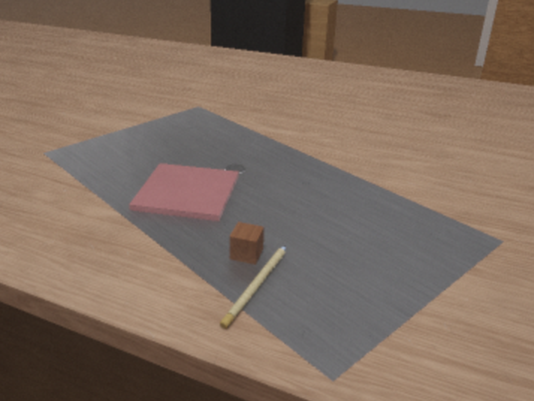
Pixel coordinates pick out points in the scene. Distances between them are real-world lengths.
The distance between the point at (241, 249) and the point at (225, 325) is 94 mm.
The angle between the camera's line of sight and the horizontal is 31 deg.
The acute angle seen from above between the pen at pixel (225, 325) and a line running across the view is 64 deg.
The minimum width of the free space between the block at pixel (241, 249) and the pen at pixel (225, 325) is 11 mm.
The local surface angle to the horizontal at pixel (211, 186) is 0 deg.
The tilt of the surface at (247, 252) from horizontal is 90 deg.
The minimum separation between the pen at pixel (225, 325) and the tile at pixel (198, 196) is 84 mm.
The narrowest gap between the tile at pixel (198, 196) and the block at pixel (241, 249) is 47 mm.
